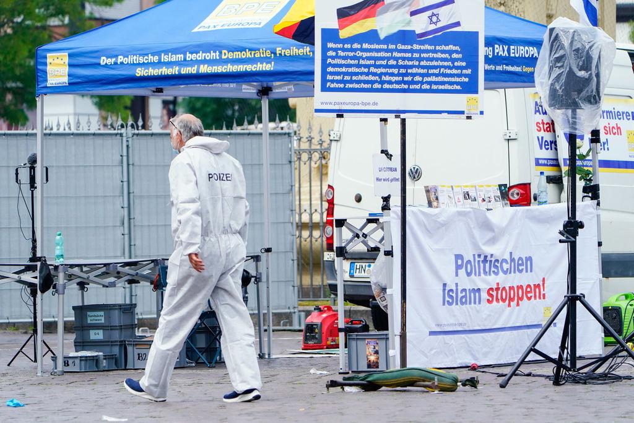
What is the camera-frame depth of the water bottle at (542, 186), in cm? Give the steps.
Edge pixels: (542, 171), (542, 204)
Actual span across the line of sight ≈ 29.9 cm
Span in the image = 204 − 171 = 33 px
Focal length ≈ 2100 px
Distance from the camera = focal length × actual span / span in the image = 2100 × 29.9 / 33 = 1902.7 cm
